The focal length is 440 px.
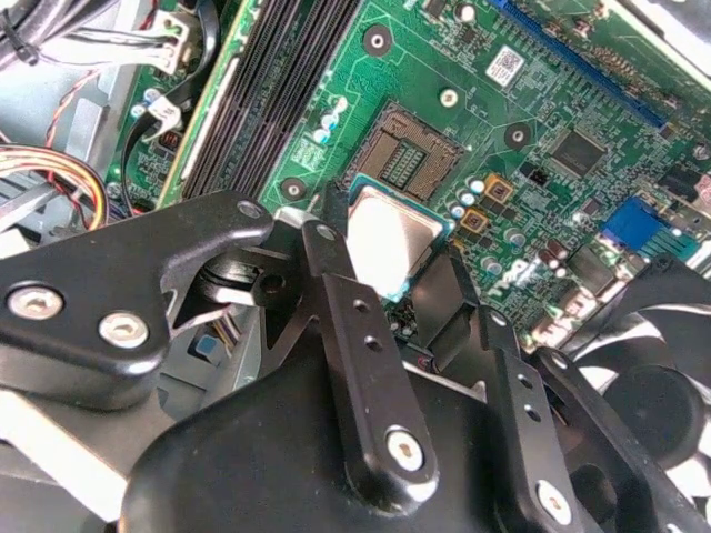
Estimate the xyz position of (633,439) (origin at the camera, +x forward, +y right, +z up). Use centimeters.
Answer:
(10.2, 6.6, -4.1)

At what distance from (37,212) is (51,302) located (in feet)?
0.654

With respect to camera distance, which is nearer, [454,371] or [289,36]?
[454,371]

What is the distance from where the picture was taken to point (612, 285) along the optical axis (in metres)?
0.200

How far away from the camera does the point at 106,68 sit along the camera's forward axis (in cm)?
19.3

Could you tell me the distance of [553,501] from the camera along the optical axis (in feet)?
0.226

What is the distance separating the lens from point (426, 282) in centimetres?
15.1

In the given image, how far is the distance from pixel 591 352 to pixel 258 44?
7.50 inches

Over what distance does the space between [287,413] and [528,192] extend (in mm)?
183

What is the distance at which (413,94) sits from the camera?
0.191 meters

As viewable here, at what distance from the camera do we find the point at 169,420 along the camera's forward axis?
0.215 feet

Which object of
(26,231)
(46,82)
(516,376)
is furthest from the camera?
(26,231)

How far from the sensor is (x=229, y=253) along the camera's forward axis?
100 millimetres

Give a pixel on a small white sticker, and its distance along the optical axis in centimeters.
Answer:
[502, 66], 18.5 centimeters

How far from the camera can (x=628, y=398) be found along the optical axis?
158 millimetres

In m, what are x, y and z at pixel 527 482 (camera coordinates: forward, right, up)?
(0.070, 0.028, -0.035)

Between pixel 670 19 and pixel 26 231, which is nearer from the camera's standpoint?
pixel 670 19

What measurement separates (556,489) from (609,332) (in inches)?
5.55
